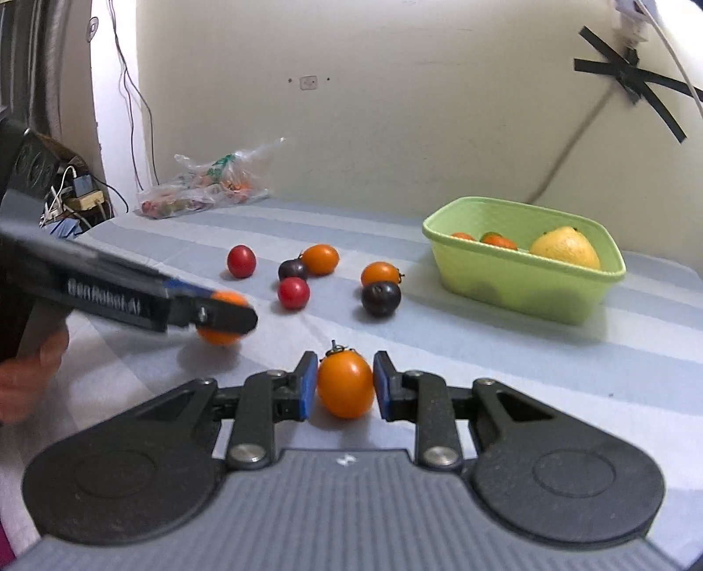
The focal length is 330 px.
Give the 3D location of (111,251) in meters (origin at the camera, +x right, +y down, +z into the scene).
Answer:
(-0.372, -0.053, 0.425)

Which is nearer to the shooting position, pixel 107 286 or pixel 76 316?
pixel 107 286

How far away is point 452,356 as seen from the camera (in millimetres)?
202

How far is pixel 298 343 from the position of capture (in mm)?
226

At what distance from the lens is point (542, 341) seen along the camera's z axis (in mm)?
205

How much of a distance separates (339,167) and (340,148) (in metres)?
0.033

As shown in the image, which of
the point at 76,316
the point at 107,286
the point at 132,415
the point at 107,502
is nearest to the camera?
the point at 107,502

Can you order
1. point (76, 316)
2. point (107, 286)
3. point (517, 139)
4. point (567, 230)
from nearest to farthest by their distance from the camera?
1. point (107, 286)
2. point (567, 230)
3. point (76, 316)
4. point (517, 139)

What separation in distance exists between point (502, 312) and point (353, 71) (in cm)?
42.8

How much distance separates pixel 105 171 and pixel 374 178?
73.3 centimetres

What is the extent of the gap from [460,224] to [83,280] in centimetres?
34.1

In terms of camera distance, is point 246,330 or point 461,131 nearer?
point 246,330

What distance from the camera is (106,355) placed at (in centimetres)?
21.3

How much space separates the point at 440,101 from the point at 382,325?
0.357 meters

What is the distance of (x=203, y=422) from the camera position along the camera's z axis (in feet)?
0.236

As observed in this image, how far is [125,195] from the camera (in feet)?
2.464

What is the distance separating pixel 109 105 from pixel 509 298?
3.286 ft

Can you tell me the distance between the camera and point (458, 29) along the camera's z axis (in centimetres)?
33.9

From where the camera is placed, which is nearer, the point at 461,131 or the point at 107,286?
the point at 107,286

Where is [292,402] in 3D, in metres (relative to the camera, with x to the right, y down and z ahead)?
(-0.016, 0.035, 0.093)

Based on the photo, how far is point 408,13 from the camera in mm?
356

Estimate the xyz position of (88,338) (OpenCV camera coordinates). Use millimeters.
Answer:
(-237, 49, 233)

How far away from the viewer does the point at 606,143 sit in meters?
0.312
